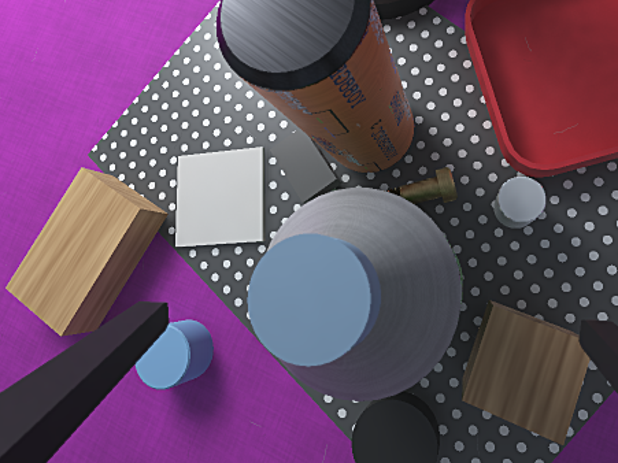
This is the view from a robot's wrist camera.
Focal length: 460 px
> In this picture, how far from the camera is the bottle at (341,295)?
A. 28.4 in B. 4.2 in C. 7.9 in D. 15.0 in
B
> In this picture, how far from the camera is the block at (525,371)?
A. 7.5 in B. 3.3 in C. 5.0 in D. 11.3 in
A
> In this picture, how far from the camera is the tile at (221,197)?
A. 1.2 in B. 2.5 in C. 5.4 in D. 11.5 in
D
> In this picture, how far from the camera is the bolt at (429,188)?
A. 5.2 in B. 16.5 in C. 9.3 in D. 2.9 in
C
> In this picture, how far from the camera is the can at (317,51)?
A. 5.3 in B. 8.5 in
A
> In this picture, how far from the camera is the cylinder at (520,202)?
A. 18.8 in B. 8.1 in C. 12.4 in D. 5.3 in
B
